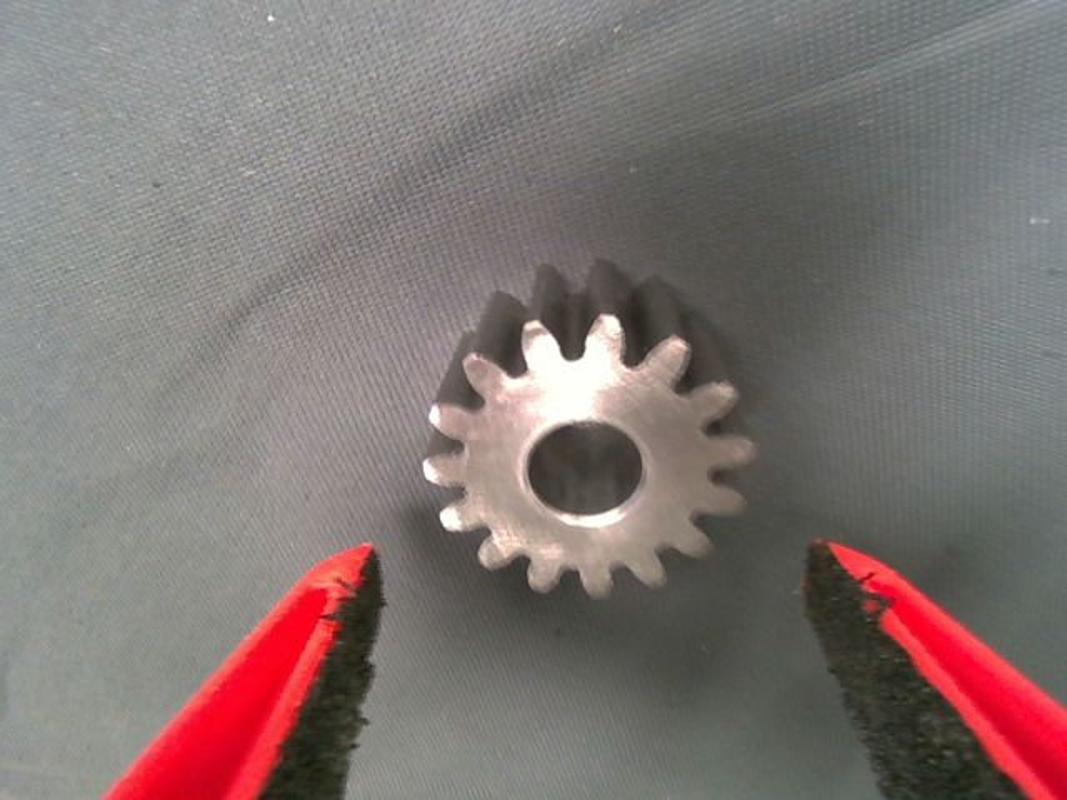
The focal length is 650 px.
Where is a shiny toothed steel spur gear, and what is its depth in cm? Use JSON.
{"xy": [584, 400], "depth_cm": 7.8}
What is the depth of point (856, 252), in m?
0.092
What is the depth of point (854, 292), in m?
0.095
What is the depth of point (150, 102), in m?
0.086
